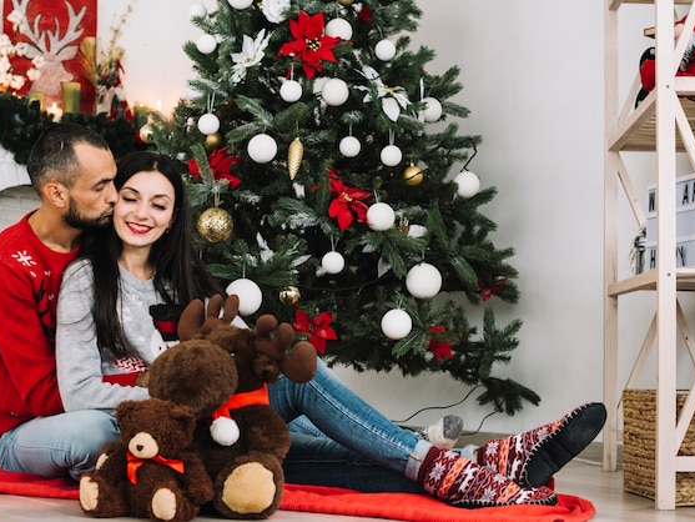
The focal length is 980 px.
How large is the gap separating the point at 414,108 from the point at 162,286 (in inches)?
46.5

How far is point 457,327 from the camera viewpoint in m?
3.02

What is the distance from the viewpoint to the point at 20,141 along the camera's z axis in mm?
4006

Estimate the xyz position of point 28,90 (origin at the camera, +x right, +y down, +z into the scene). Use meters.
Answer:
(-1.37, -0.73, 4.19)

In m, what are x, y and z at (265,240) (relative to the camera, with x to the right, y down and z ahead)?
(-0.25, -0.06, 2.96)

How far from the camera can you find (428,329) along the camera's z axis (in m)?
2.84

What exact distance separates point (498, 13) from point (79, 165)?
2.10 metres

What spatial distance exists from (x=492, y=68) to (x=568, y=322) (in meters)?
0.99

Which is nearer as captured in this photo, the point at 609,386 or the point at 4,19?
the point at 609,386

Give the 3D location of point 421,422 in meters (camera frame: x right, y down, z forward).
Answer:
(0.27, 0.60, 3.65)

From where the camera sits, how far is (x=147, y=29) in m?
4.55

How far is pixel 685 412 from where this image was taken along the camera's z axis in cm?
202

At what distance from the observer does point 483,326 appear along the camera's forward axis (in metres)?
3.40

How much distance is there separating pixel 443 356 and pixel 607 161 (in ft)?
2.78

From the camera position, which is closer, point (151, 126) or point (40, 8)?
point (151, 126)

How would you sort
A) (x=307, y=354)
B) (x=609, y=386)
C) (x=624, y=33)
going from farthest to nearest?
1. (x=624, y=33)
2. (x=609, y=386)
3. (x=307, y=354)

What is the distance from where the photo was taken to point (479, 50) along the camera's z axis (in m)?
3.63

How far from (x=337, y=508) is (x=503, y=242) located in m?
1.85

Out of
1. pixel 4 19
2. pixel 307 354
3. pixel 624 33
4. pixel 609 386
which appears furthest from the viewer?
pixel 4 19

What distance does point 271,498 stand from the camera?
63.7 inches

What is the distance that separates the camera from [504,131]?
351cm

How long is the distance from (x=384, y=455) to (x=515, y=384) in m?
1.55

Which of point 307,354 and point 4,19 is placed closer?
point 307,354
